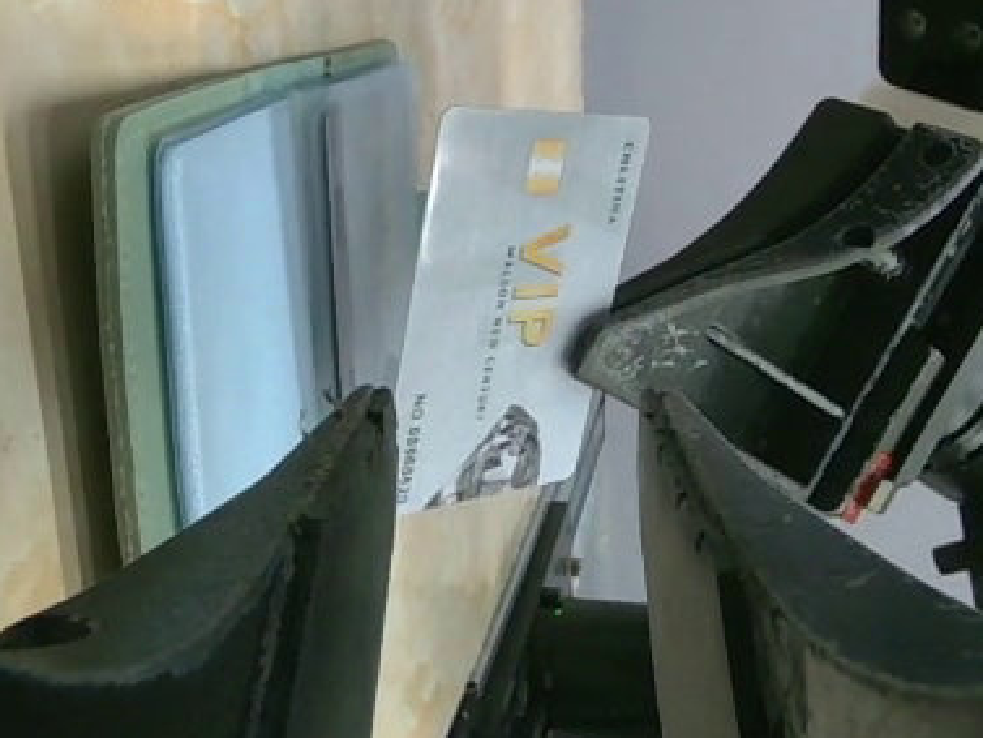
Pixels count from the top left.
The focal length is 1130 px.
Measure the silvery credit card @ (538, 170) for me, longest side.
8.5 centimeters.
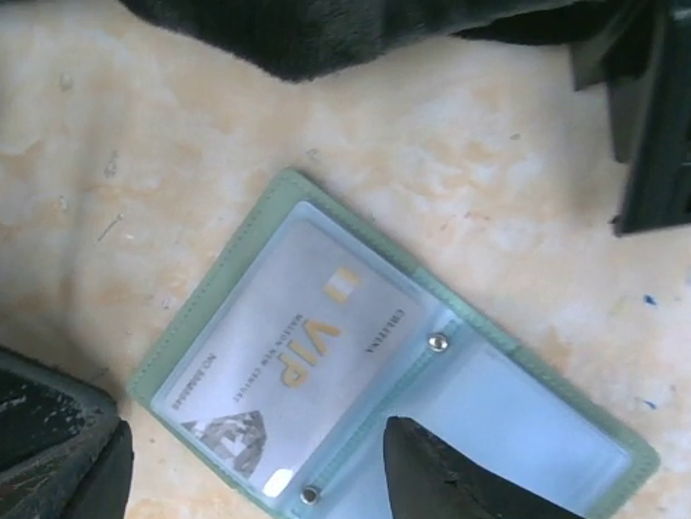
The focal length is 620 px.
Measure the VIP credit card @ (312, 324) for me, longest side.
8.9 centimeters.
